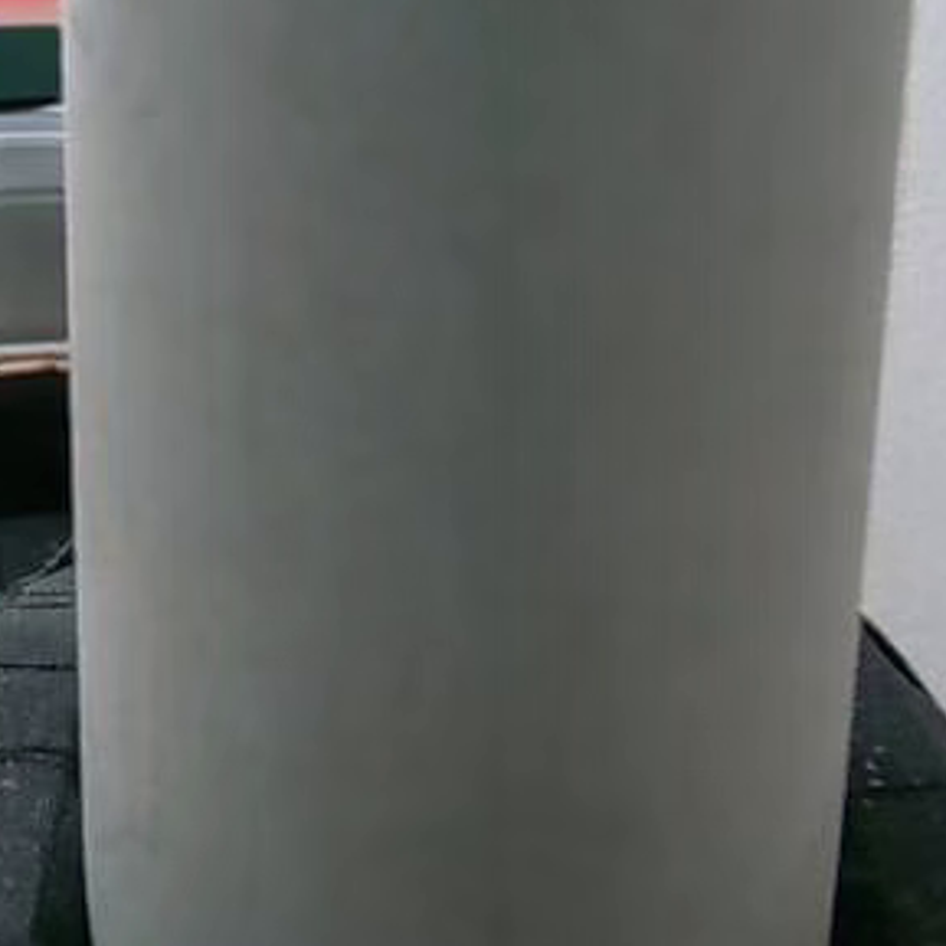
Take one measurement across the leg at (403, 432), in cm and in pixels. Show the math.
Actual size: about 3.8 cm
Endpoints: (73, 432), (872, 432)
Apparent size = 872 - 73 = 799 px
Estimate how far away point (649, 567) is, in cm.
5.6
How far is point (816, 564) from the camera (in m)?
0.06
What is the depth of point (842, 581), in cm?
6.1
